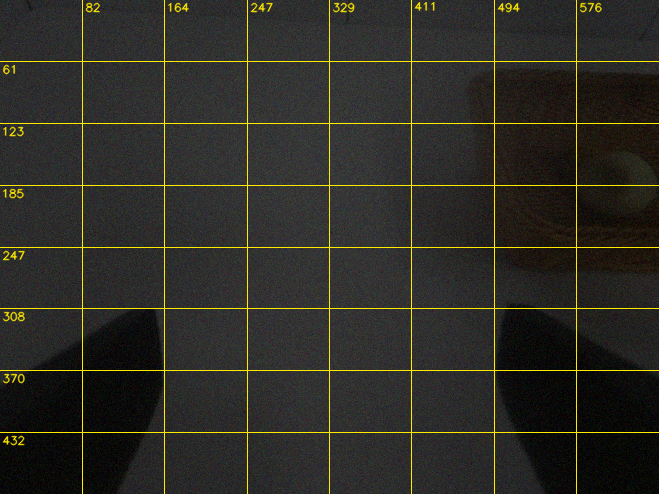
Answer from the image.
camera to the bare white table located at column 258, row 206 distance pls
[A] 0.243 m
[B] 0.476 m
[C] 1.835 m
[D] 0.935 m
[B]
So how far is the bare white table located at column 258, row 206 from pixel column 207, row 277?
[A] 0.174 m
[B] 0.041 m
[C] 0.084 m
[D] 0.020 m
[C]
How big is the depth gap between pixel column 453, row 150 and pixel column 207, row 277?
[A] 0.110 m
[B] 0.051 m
[A]
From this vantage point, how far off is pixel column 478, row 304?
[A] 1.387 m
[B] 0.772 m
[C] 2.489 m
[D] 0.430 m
[D]
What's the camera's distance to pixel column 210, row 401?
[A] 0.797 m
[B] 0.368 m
[B]
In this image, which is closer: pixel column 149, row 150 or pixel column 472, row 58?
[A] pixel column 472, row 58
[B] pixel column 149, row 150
[B]
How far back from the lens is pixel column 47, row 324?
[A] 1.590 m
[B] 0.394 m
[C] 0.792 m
[B]
